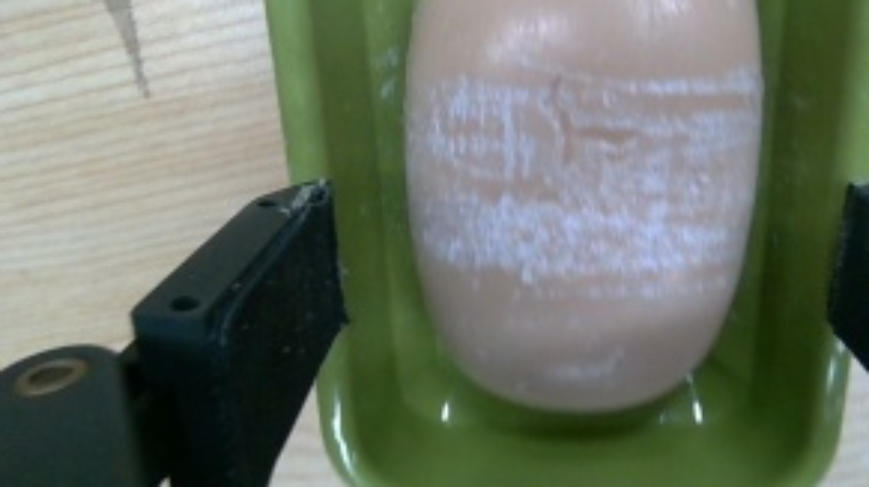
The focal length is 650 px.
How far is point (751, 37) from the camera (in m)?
0.086
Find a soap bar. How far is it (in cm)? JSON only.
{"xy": [583, 76], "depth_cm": 8.3}
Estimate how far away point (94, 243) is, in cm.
15.1
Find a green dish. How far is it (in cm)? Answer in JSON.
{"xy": [706, 458], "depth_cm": 12.7}
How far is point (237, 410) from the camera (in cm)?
6.6
